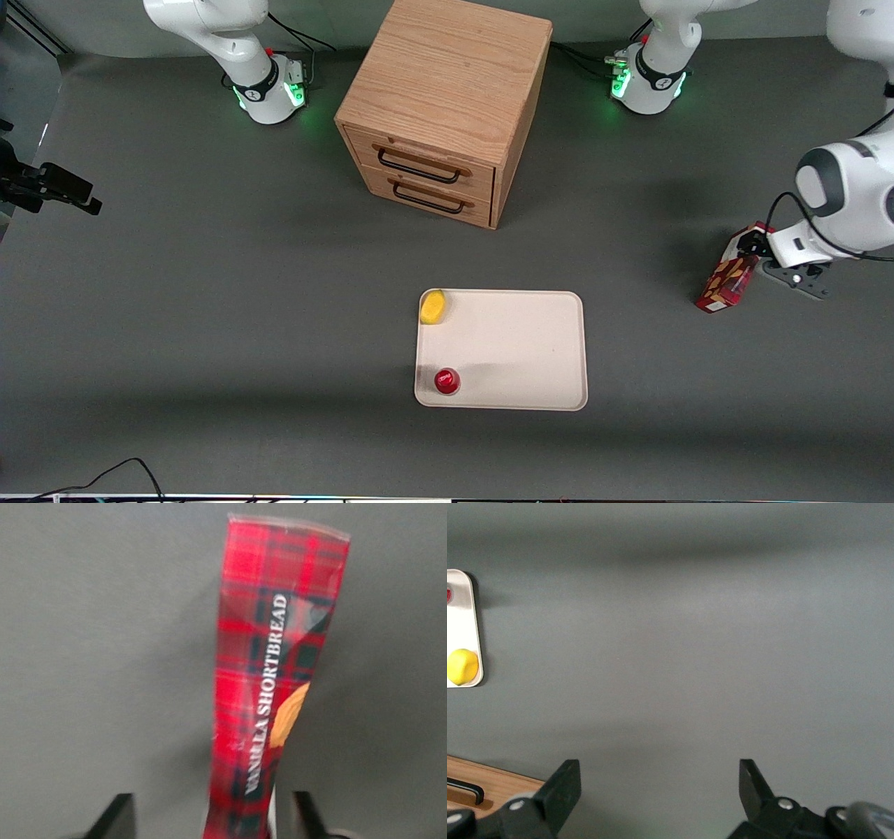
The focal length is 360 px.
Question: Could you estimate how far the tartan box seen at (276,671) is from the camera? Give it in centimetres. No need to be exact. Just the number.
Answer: 13

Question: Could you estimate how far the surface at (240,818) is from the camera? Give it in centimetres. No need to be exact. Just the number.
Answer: 14

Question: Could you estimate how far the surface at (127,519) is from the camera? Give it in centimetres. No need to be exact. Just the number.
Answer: 21

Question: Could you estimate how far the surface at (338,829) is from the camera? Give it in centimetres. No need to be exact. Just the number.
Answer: 25

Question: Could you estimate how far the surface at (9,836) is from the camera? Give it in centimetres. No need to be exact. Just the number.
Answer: 25

